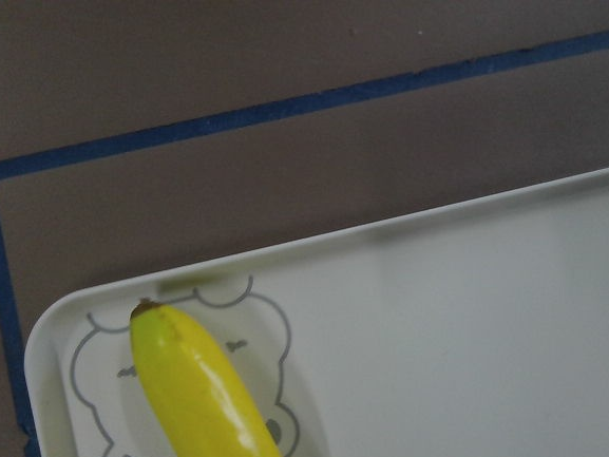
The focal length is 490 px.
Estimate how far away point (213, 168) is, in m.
0.26
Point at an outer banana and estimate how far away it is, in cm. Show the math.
Position in the image: (204, 406)
Edge pixels: (164, 429), (245, 389)
Size in the image = √((245 - 164)² + (429 - 389)²) = 90 px
Physical size ≈ 4.0 cm
Depth = focal length · physical size / size in the image = 490 · 4.0 / 90 = 21.8 cm
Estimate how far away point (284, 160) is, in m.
0.26
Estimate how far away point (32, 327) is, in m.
0.25
